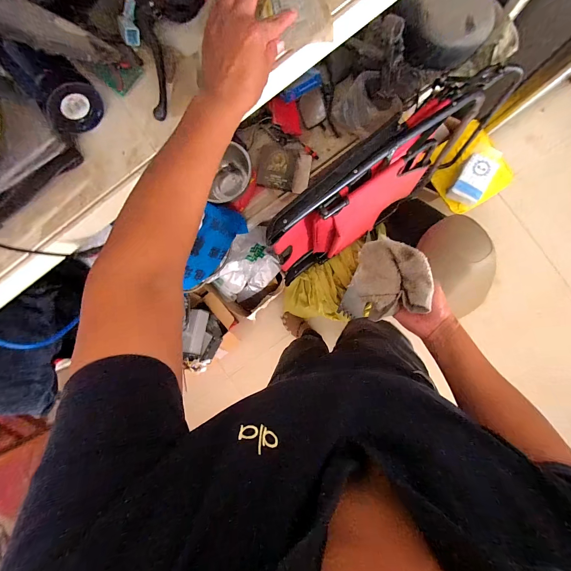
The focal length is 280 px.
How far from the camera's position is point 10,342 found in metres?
0.506

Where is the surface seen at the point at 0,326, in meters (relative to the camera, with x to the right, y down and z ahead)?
(-0.510, 0.074, 0.496)

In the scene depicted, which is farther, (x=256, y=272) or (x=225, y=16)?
(x=256, y=272)

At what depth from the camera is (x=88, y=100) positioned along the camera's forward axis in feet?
1.275

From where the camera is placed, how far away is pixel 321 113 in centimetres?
91.1

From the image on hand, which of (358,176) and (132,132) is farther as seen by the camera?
(358,176)

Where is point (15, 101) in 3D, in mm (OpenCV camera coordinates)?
(-399, -273, 410)

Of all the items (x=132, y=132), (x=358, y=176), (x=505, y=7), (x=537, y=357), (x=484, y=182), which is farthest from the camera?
(x=537, y=357)

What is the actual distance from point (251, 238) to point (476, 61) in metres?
0.929

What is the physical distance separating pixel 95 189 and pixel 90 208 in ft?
0.102

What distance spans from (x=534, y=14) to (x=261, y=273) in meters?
1.203

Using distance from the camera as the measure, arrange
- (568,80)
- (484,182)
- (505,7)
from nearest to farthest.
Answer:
(505,7) < (484,182) < (568,80)

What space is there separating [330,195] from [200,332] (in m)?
0.787

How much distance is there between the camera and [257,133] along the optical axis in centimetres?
93.2

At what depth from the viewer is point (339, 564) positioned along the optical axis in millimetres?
156

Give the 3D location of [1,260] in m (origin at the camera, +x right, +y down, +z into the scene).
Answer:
(-0.446, -0.040, 0.436)

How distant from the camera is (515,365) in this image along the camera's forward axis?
176.0cm

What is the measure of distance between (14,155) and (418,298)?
0.651m

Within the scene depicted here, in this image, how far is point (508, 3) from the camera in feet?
2.553

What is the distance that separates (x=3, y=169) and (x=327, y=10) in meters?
0.523

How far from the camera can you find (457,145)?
1220 millimetres

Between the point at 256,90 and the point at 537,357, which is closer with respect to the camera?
the point at 256,90

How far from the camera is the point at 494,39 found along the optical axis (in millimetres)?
800
